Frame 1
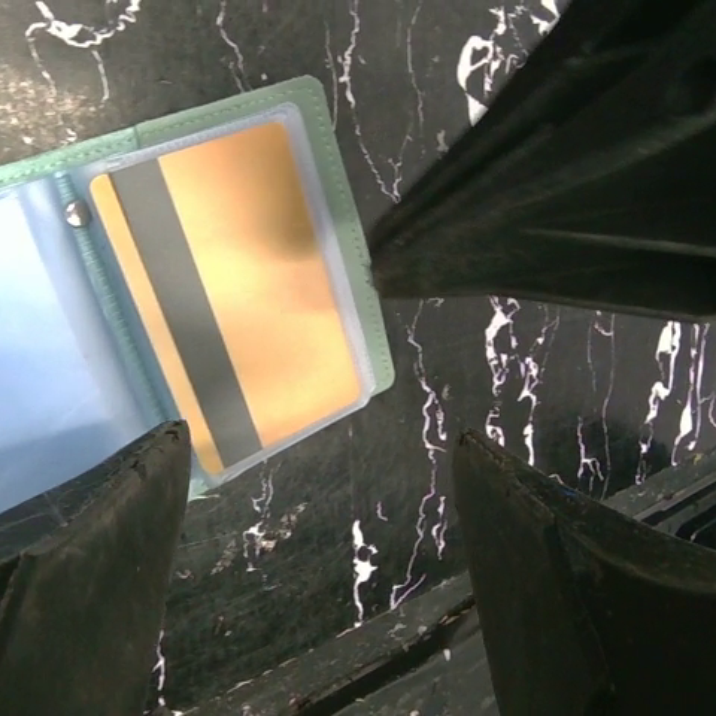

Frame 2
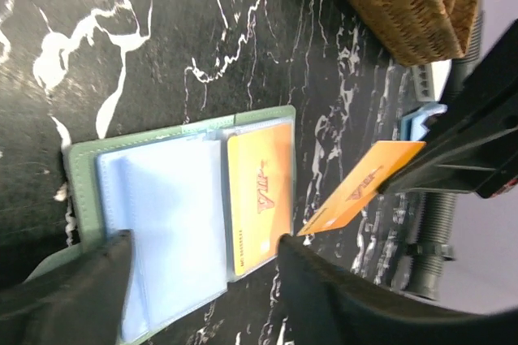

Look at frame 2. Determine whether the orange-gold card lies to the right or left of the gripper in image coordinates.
right
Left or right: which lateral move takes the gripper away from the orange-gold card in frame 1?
right
